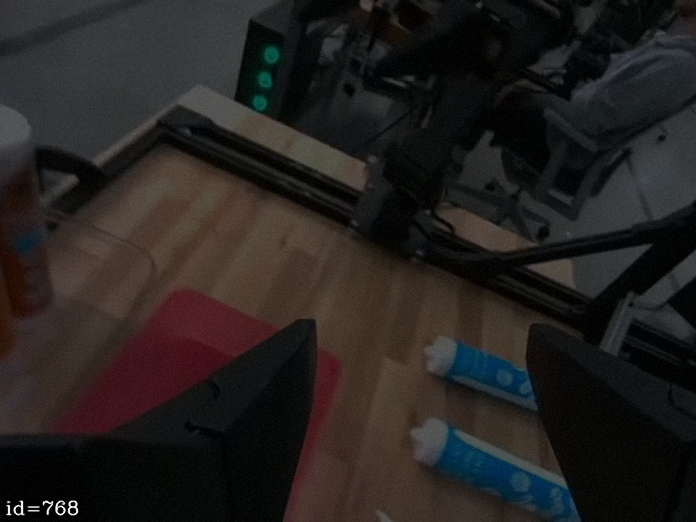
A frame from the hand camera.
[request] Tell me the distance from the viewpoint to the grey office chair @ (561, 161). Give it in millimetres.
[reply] About 1610 mm
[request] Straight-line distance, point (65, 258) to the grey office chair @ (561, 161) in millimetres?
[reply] About 1553 mm
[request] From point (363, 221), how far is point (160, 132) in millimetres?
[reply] About 324 mm
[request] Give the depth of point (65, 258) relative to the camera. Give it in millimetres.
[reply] About 540 mm
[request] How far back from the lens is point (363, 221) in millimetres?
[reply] About 716 mm
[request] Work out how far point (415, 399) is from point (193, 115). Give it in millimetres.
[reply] About 548 mm
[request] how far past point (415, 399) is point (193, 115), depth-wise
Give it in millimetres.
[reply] About 201 mm
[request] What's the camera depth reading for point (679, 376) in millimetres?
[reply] About 744 mm
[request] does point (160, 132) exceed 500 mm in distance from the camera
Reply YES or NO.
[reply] YES
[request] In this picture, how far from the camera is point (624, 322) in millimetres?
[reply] About 676 mm
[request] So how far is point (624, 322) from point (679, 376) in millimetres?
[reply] About 189 mm
